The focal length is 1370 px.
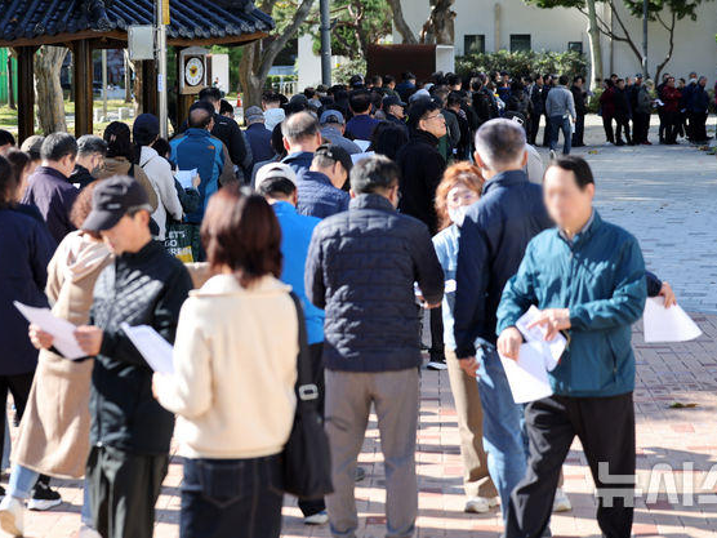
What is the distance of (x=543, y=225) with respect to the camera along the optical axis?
5.84m

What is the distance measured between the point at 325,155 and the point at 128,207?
2.48 meters

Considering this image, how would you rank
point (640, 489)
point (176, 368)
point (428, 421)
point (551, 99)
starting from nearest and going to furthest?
point (176, 368) → point (640, 489) → point (428, 421) → point (551, 99)

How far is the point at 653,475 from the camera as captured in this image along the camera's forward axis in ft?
22.6

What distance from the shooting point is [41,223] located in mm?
6344

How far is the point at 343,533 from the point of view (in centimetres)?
576

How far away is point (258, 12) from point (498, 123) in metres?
14.9

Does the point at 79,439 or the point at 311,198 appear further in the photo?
the point at 311,198

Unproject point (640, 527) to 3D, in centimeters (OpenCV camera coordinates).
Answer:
(126, 115, 612)

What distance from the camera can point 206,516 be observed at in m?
4.22

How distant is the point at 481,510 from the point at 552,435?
4.47 feet

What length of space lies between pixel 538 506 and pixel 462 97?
12.6 metres

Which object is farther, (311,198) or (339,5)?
(339,5)

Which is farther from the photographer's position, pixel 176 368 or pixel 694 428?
pixel 694 428

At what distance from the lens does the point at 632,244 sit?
494 centimetres

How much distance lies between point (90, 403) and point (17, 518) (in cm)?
117

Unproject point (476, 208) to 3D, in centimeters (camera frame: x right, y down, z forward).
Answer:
(50, -25, 576)

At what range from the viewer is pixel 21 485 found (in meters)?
5.88

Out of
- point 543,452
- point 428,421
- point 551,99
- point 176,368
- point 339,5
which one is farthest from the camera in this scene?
point 339,5

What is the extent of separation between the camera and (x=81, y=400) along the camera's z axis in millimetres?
5837

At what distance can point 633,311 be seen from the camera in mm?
4850

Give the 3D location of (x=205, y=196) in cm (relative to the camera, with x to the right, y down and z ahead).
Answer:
(-119, -56, 1064)

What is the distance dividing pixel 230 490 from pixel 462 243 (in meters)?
1.93
